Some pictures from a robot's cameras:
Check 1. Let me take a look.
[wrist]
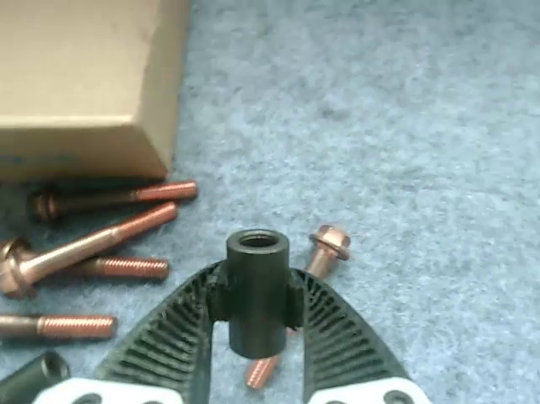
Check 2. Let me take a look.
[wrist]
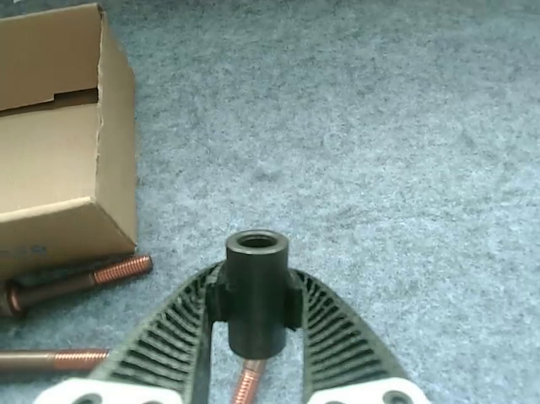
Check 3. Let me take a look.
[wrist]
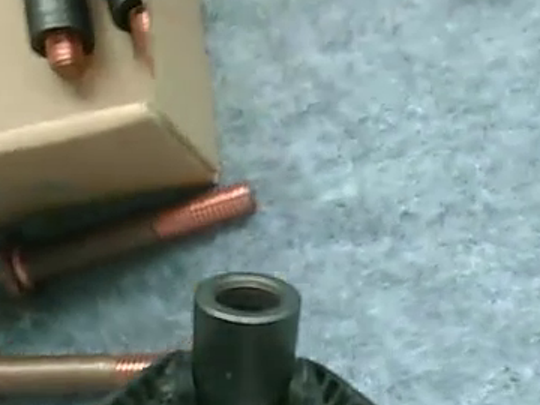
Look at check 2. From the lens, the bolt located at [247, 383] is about 17 cm away.
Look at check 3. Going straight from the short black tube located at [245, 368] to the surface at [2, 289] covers 11 cm.
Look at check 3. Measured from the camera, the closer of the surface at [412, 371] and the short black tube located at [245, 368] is the short black tube located at [245, 368].
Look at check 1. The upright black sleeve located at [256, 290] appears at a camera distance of 11 cm.
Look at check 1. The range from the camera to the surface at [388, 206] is 19 cm.
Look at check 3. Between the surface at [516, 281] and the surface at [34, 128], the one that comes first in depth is the surface at [34, 128].
